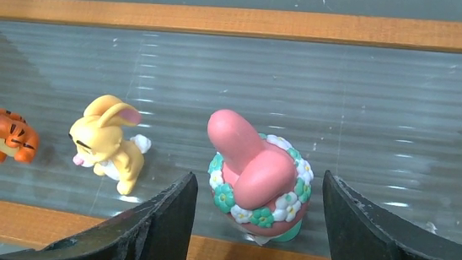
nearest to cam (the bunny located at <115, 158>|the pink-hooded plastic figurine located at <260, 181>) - The pink-hooded plastic figurine.
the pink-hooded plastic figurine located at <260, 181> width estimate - 0.043m.
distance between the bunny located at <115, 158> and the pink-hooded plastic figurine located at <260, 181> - 0.097m.
